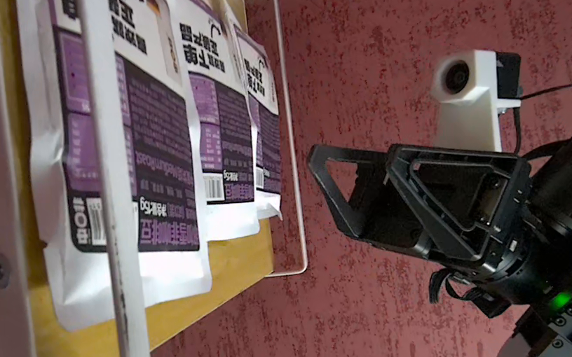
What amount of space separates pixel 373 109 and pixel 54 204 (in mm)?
771

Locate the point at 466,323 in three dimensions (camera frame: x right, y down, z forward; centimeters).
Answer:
(25.5, 21.0, 80.9)

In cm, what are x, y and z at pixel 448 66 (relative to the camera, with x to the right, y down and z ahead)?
(10.8, -7.3, 40.8)

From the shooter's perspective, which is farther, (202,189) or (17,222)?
(202,189)

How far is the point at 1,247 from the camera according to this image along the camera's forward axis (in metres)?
0.098

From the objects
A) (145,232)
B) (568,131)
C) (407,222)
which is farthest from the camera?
(568,131)

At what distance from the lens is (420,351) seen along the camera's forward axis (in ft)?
2.675

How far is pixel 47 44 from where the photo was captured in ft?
0.366

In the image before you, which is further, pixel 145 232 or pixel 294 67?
pixel 294 67

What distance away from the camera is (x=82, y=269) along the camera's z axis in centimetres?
10.7

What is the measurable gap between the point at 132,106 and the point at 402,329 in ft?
2.487

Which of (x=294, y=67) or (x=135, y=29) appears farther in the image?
(x=294, y=67)

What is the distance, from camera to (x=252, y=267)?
1.007ft

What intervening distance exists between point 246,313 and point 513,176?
1.950 ft

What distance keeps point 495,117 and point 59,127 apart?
34.6 cm

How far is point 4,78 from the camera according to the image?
10.2 cm

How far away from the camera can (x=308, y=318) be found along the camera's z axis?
84.2 cm

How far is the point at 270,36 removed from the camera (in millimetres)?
879

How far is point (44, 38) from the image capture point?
11.1 centimetres

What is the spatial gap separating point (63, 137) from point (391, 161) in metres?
0.236

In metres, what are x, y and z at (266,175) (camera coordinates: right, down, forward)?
(-0.015, -0.001, 0.320)

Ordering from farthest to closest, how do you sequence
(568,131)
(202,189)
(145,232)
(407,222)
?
(568,131) → (407,222) → (202,189) → (145,232)

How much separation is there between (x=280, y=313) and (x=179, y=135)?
2.355 feet
